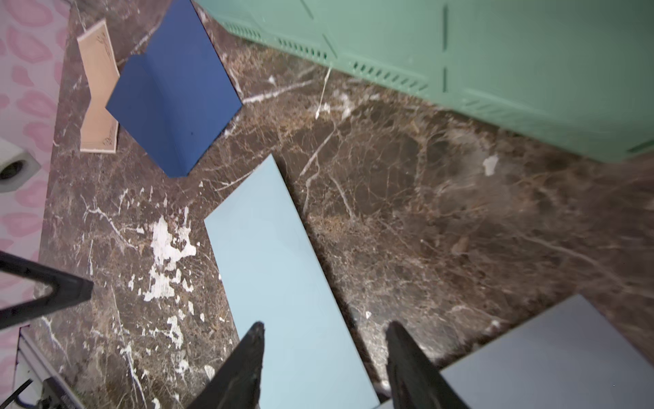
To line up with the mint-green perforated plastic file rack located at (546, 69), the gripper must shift right.
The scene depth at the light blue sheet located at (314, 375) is 0.18 meters.
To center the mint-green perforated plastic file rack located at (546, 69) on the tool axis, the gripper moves 0.08 meters right and 0.09 meters up.
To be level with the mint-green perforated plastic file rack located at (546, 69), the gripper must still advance 0.03 meters.
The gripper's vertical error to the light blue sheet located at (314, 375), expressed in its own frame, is 0.10 meters down.
